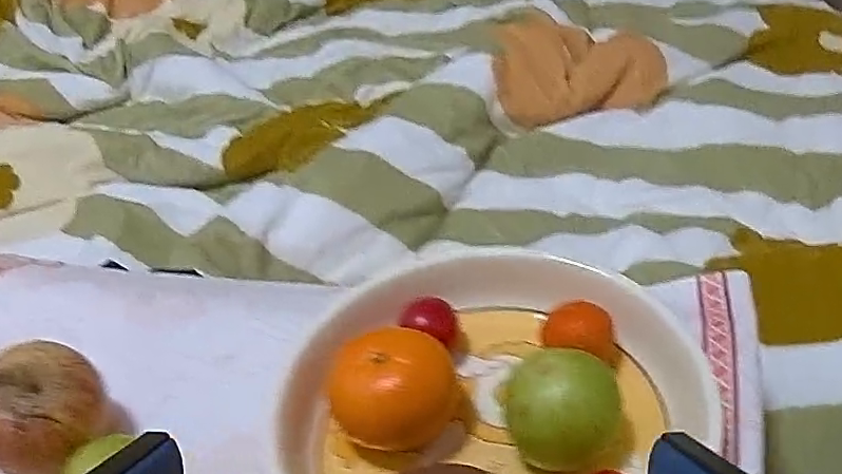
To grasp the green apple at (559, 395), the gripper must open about 5 cm.
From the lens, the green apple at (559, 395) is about 32 cm away.
